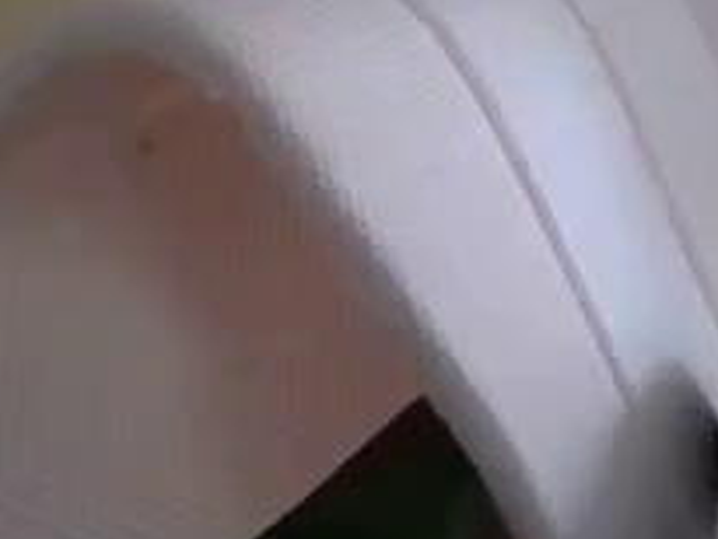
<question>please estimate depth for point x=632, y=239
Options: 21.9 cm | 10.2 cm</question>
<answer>10.2 cm</answer>
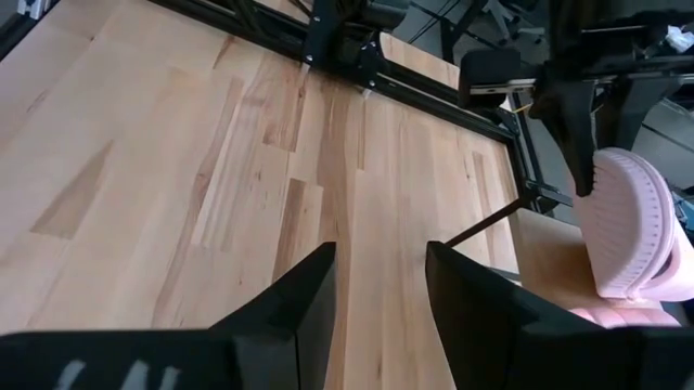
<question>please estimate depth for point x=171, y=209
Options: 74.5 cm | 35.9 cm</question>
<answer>35.9 cm</answer>
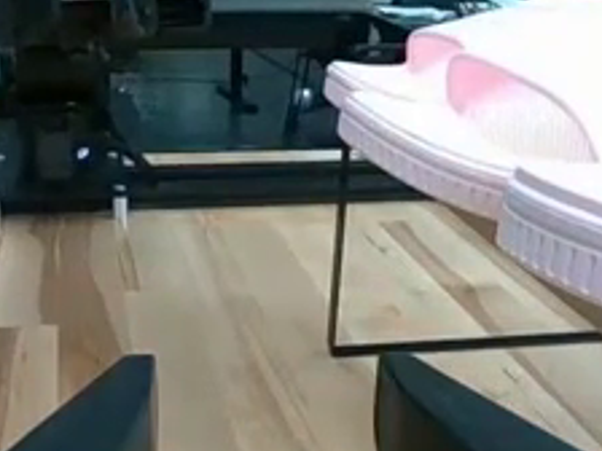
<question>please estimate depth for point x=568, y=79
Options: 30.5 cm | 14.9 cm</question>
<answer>30.5 cm</answer>
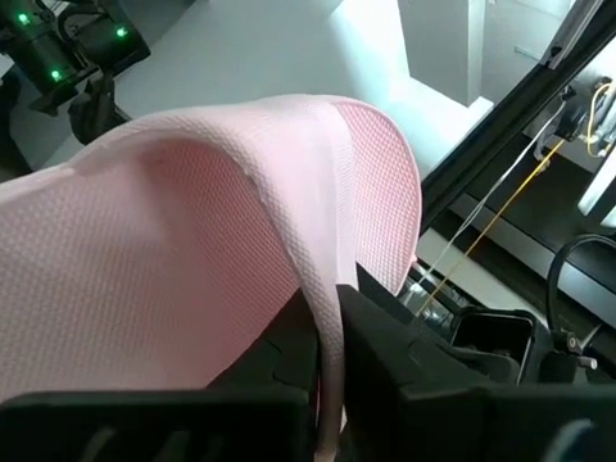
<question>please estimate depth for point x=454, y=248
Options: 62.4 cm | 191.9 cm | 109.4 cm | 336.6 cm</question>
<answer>336.6 cm</answer>
